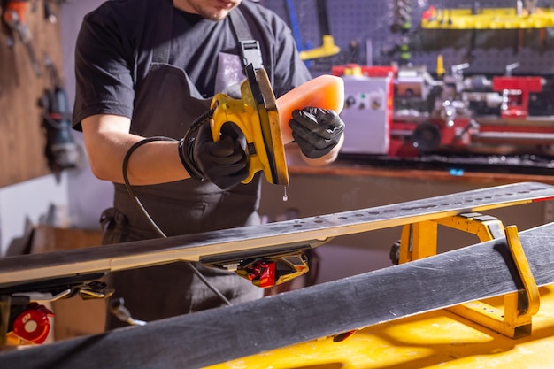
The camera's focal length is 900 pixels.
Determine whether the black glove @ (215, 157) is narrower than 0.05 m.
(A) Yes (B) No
B
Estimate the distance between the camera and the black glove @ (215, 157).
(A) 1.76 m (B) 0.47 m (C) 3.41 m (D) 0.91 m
A
